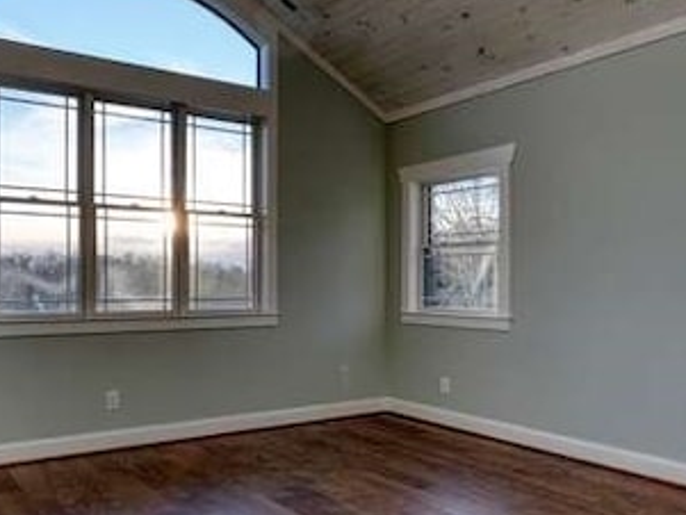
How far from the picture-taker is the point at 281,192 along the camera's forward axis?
530 cm

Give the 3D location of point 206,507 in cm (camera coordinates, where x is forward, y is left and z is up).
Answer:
(336, 70, -127)

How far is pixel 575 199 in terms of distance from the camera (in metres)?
4.67

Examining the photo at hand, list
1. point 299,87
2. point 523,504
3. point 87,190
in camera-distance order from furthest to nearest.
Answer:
point 299,87
point 87,190
point 523,504

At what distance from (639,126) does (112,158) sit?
129 inches

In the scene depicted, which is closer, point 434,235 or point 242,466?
point 242,466

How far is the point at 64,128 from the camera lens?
430cm

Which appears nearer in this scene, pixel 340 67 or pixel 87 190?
pixel 87 190

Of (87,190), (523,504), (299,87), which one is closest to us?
(523,504)

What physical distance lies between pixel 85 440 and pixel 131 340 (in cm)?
72

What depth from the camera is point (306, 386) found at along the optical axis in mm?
5377

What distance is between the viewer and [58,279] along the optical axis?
166 inches

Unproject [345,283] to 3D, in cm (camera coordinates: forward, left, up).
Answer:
(566, 1, -22)

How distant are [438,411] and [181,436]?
2.02m

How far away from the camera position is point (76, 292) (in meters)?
4.30

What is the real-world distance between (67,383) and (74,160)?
1.46 meters

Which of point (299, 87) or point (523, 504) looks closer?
point (523, 504)

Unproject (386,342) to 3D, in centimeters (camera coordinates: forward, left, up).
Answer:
(590, -33, -73)

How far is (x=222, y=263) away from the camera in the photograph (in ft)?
16.6

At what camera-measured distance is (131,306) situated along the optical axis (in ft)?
14.9

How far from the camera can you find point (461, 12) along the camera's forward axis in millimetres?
4555

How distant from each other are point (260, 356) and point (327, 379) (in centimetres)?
67

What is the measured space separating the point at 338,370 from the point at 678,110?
2.92 meters
